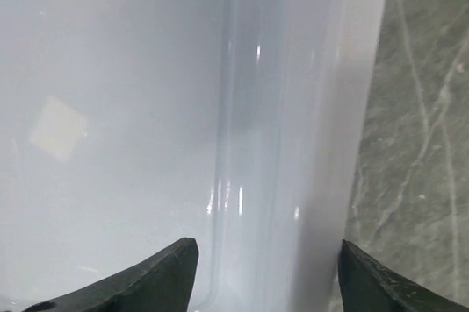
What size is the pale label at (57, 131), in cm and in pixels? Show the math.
Actual size ≈ 3.8 cm
Edges: (45, 151), (72, 109)
Size in the image = √((72 - 45)² + (151 - 109)²) = 50 px
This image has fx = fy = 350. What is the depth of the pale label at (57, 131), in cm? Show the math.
Depth = focal length × actual size / size in the image = 350 × 3.8 / 50 = 26.6 cm
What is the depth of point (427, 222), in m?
0.362
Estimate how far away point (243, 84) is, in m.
0.267
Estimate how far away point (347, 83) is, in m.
0.114
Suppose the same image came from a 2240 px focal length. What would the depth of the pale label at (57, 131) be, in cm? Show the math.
Depth = focal length × actual size / size in the image = 2240 × 3.8 / 50 = 170.2 cm
